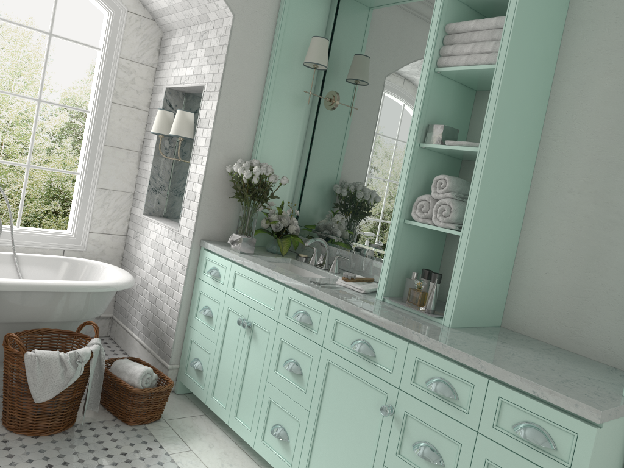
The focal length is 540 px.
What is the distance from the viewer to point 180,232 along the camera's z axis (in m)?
4.01

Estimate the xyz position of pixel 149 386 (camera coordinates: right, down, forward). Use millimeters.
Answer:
(-1026, 1104, 3412)

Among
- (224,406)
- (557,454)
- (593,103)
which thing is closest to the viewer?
(557,454)

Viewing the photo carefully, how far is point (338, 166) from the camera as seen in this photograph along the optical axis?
3948mm

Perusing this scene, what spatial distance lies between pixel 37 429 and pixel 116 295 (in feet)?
6.12

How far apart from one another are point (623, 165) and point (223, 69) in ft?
8.42

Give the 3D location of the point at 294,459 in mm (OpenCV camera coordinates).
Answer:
(-95, 1316, 2860)

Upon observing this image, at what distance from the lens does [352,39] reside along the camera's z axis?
13.1ft

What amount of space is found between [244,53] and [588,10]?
7.28 ft

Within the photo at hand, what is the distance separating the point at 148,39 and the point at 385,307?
3.26 metres

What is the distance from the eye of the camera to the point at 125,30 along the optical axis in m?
4.52

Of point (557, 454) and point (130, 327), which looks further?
point (130, 327)

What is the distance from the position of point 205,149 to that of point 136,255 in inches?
51.2

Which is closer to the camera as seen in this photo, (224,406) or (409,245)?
(409,245)

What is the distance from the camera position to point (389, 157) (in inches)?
141

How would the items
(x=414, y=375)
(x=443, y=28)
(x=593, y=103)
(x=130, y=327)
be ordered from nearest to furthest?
(x=414, y=375), (x=593, y=103), (x=443, y=28), (x=130, y=327)

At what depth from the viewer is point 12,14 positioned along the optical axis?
8359 mm

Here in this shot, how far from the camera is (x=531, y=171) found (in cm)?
278

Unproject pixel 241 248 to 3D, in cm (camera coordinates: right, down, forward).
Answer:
(-47, 25, 362)

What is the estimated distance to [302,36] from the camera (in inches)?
162

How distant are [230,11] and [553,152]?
7.69 ft

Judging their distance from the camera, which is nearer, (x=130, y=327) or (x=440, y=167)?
(x=440, y=167)

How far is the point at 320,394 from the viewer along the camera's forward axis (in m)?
2.77
